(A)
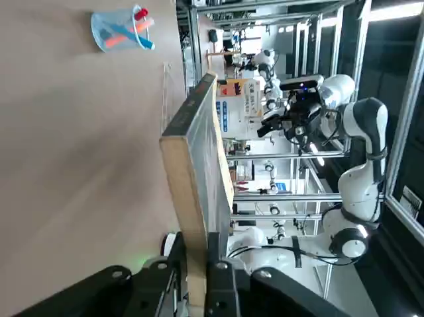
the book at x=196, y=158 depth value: 11.5 cm.
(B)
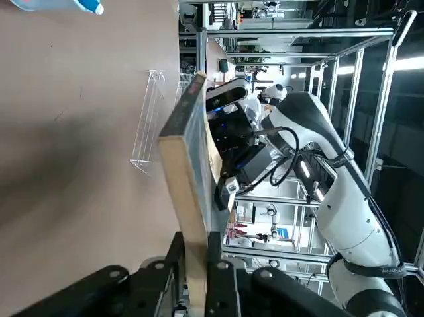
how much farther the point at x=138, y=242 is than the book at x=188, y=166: 71.0 cm.
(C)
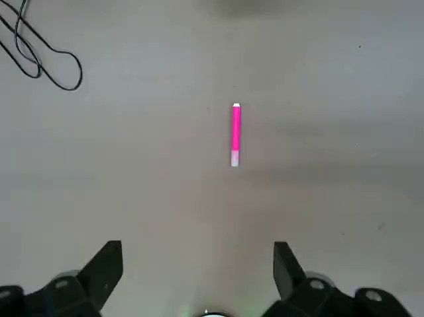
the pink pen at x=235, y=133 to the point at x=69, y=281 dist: 46.9 cm.
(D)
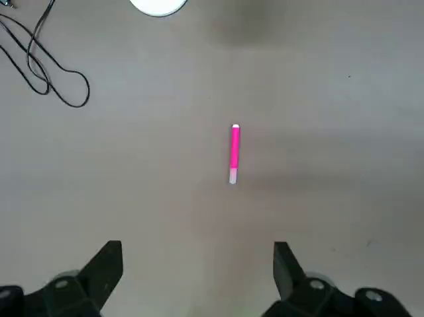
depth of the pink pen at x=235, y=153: 57.5 cm.
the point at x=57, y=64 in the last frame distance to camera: 54.9 cm.
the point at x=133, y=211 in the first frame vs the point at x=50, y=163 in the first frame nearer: The point at x=50, y=163 in the first frame.
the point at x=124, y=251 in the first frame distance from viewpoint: 67.2 cm.
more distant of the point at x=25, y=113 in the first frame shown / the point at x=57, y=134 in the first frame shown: The point at x=57, y=134 in the first frame shown.
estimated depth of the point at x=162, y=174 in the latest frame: 59.5 cm.
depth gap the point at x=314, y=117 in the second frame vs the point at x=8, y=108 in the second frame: 8.1 cm.
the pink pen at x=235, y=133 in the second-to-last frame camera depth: 54.3 cm.
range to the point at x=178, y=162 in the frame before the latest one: 57.2 cm.
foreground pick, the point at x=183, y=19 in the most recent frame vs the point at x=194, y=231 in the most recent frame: The point at x=183, y=19 in the most recent frame.
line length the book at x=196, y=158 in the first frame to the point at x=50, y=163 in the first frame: 40.7 cm.
